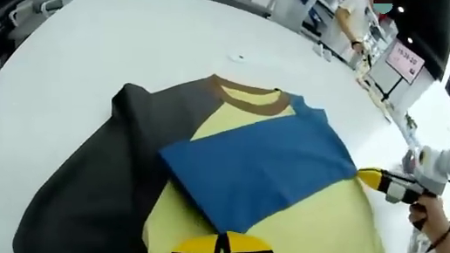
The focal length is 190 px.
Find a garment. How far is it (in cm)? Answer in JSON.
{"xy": [310, 238], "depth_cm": 16.7}
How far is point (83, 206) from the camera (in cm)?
10.6
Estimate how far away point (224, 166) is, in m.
0.167
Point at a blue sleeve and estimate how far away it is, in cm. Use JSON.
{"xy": [256, 170], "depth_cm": 17.9}
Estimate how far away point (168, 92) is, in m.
0.203
